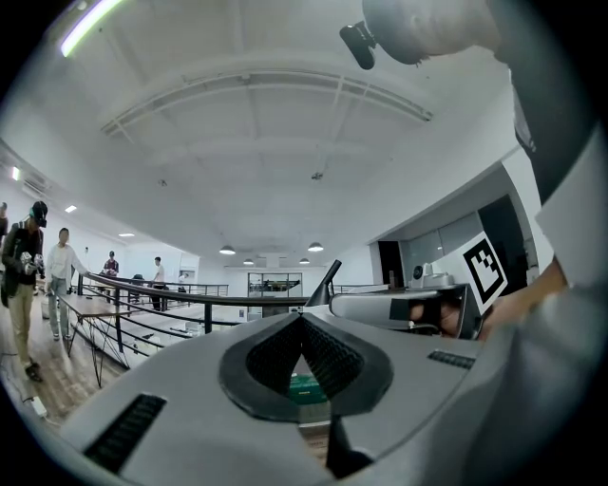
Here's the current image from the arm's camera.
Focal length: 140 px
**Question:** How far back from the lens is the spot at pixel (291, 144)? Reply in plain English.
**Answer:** I'd say 2.45 m.

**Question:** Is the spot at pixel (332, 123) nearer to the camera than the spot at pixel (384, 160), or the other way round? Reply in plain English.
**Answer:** The spot at pixel (332, 123), by the look of it.

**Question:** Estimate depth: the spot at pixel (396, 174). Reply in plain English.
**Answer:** It's about 2.53 m away.

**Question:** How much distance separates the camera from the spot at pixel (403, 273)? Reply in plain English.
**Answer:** Close to 4.15 m.

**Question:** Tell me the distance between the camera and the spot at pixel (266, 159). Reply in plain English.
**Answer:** Its depth is about 2.77 m.

